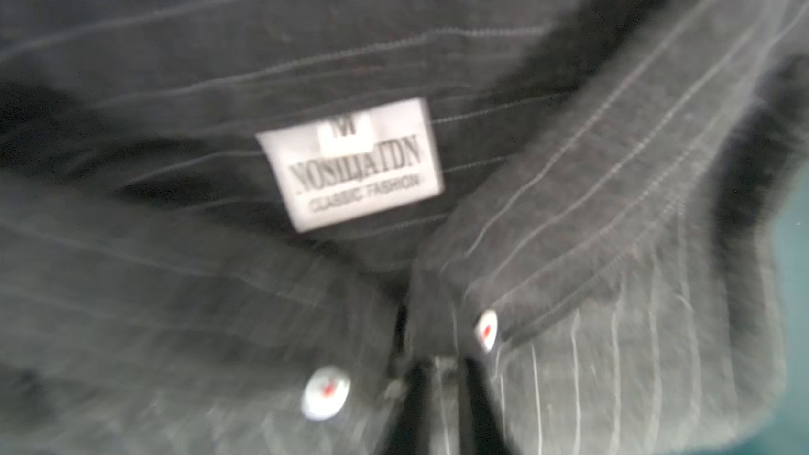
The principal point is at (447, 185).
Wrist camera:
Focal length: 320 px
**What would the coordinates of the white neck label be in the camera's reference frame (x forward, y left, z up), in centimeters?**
(8.2, 2.3, 0.4)

